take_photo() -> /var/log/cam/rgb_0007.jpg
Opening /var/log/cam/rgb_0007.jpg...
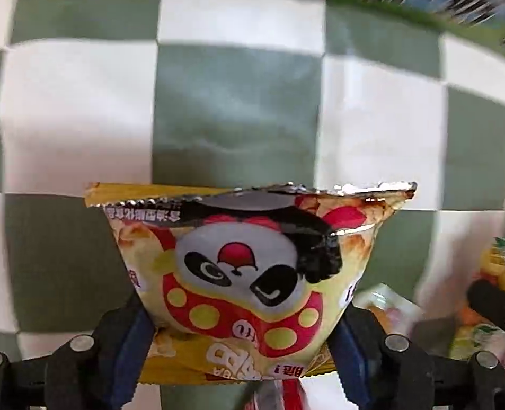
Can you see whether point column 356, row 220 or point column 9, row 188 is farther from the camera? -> point column 9, row 188
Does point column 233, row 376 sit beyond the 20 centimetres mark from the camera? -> No.
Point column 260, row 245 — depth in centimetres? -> 7.1
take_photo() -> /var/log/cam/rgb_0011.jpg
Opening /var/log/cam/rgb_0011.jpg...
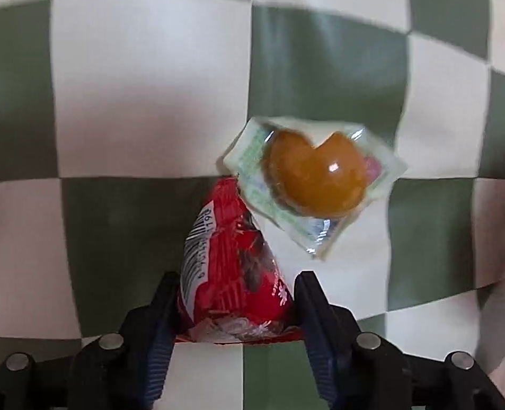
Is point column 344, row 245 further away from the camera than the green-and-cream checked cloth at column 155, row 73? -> Yes.
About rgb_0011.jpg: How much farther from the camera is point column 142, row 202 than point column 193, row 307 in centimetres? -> 2.3
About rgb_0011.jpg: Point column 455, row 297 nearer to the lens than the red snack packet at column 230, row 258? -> No.
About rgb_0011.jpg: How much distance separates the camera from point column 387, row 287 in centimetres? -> 14.5
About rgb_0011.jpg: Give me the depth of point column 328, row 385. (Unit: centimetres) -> 7.2
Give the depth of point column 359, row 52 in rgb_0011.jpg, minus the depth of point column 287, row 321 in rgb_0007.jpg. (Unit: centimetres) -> 3.3
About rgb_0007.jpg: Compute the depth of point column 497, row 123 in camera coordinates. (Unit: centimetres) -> 16.4
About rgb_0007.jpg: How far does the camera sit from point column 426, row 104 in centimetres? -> 15.5
